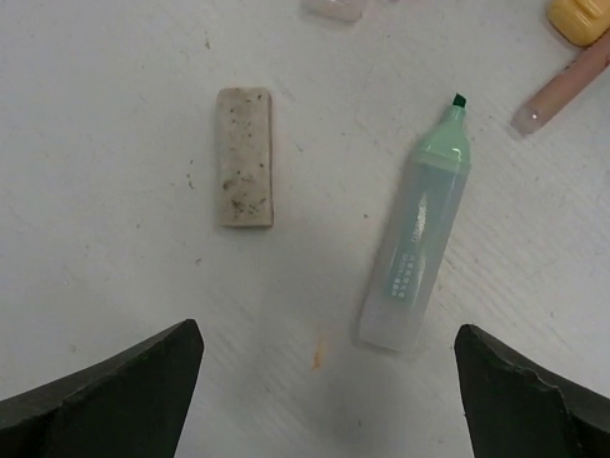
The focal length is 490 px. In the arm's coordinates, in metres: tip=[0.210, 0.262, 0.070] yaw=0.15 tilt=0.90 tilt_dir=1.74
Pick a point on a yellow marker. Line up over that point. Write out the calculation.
Yellow marker: at (593, 1)
Where the gripper would land: (336, 323)
Gap right in the picture ≈ 0.096 m
Gap up in the picture ≈ 0.122 m
Picture right, in the arm's axes = (cos(yaw), sin(yaw)) = (cos(0.15), sin(0.15)) = (0.989, 0.149)
Picture up, in the arm's axes = (-sin(yaw), cos(yaw)) = (-0.149, 0.989)
Move = gap right × picture right + gap up × picture up = 0.096 × (0.989, 0.149) + 0.122 × (-0.149, 0.989) = (0.077, 0.135) m
New position = tip + move = (0.210, 0.262) + (0.077, 0.135) = (0.287, 0.397) m
Length of the move = √(0.077² + 0.135²) = 0.155 m
Lined up to begin with (within 0.02 m)? 0.155 ≥ 0.02, so no
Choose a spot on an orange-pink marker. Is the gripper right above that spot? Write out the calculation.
Orange-pink marker: at (565, 86)
Where the gripper would land: (336, 323)
Gap right in the picture ≈ 0.090 m
Gap up in the picture ≈ 0.094 m
Picture right, in the arm's axes = (cos(yaw), sin(yaw)) = (cos(0.15), sin(0.15)) = (0.989, 0.149)
Picture up, in the arm's axes = (-sin(yaw), cos(yaw)) = (-0.149, 0.989)
Move = gap right × picture right + gap up × picture up = 0.090 × (0.989, 0.149) + 0.094 × (-0.149, 0.989) = (0.075, 0.106) m
New position = tip + move = (0.210, 0.262) + (0.075, 0.106) = (0.285, 0.368) m
Length of the move = √(0.075² + 0.106²) = 0.130 m
Lined up (within 0.02 m)? 0.130 ≥ 0.02, so no
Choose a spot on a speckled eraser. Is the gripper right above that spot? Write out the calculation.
Speckled eraser: at (243, 129)
Where the gripper would land: (336, 323)
Gap right in the picture ≈ -0.036 m
Gap up in the picture ≈ 0.076 m
Picture right, in the arm's axes = (cos(yaw), sin(yaw)) = (cos(0.15), sin(0.15)) = (0.989, 0.149)
Picture up, in the arm's axes = (-sin(yaw), cos(yaw)) = (-0.149, 0.989)
Move = gap right × picture right + gap up × picture up = -0.036 × (0.989, 0.149) + 0.076 × (-0.149, 0.989) = (-0.047, 0.070) m
New position = tip + move = (0.210, 0.262) + (-0.047, 0.070) = (0.163, 0.332) m
Length of the move = √((-0.047)² + 0.070²) = 0.084 m
Lined up (within 0.02 m)? 0.084 ≥ 0.02, so no
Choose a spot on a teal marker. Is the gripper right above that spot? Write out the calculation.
Teal marker: at (435, 179)
Where the gripper would land: (336, 323)
Gap right in the picture ≈ 0.039 m
Gap up in the picture ≈ 0.056 m
Picture right, in the arm's axes = (cos(yaw), sin(yaw)) = (cos(0.15), sin(0.15)) = (0.989, 0.149)
Picture up, in the arm's axes = (-sin(yaw), cos(yaw)) = (-0.149, 0.989)
Move = gap right × picture right + gap up × picture up = 0.039 × (0.989, 0.149) + 0.056 × (-0.149, 0.989) = (0.030, 0.061) m
New position = tip + move = (0.210, 0.262) + (0.030, 0.061) = (0.240, 0.323) m
Length of the move = √(0.030² + 0.061²) = 0.068 m
Lined up (within 0.02 m)? 0.068 ≥ 0.02, so no
